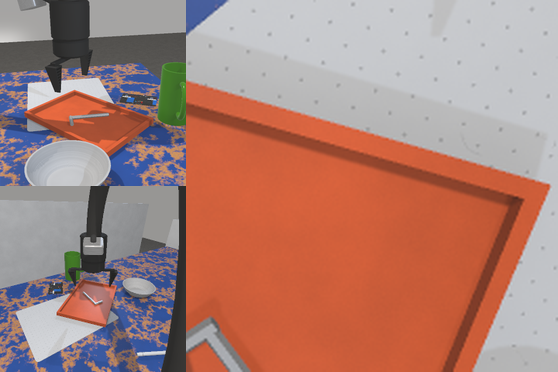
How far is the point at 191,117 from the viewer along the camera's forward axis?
208mm

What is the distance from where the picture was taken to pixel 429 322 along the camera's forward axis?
9.24 inches

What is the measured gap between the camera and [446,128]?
9.02 inches

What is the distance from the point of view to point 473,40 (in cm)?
22.7

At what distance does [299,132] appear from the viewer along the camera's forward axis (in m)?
0.21

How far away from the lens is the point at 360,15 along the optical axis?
0.715 ft
